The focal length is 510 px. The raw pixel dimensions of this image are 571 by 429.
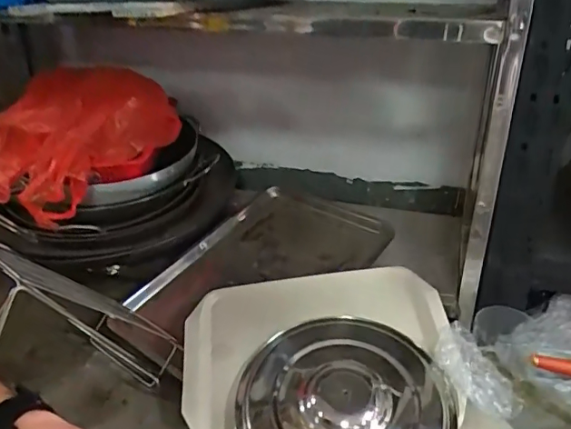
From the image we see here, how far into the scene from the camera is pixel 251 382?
31.23 inches

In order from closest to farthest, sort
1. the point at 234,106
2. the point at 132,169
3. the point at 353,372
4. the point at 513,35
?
the point at 513,35
the point at 353,372
the point at 132,169
the point at 234,106

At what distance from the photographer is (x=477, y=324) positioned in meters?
0.83

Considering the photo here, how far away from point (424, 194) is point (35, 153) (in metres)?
0.89

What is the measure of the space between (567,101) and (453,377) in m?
0.45

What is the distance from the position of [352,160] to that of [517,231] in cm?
55.7

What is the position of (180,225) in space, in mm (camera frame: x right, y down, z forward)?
(-211, 23, 1039)

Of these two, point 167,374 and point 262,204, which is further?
point 262,204

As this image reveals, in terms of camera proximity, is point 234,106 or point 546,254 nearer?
point 546,254

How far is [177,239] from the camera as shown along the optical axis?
1081mm

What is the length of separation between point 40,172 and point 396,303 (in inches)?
25.09

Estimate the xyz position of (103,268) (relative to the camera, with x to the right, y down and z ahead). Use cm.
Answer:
(-36.0, 10.7, 103.1)

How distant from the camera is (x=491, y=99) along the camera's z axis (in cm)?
98.4

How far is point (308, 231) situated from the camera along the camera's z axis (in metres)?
1.08

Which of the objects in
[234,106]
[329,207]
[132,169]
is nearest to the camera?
[132,169]

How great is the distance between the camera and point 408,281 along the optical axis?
2.878ft

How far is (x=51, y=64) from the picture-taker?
135.1 cm

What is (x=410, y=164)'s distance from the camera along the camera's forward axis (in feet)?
4.24

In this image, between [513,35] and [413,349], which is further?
[413,349]

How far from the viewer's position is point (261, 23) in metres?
0.86

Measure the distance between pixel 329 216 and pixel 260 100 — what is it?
0.38 metres

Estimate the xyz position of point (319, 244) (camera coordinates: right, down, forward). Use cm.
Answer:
(6.9, 6.2, 104.9)

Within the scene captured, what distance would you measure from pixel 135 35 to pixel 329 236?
749mm
